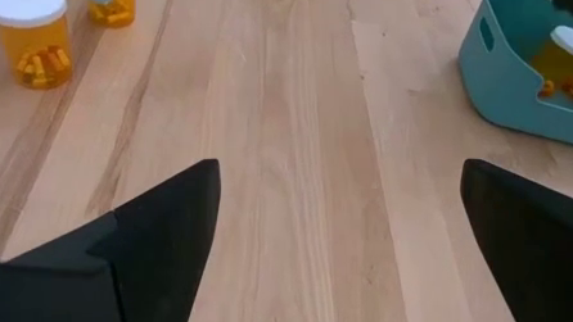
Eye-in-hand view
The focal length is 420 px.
Operator: relative to the camera, is the white cap at column 25, row 0 farther or closer than the teal bin at column 517, row 19?
Robot: Closer
Operator: right or left: where does the white cap at column 25, row 0 have to go to get to the teal bin at column 517, row 19?
Robot: Right
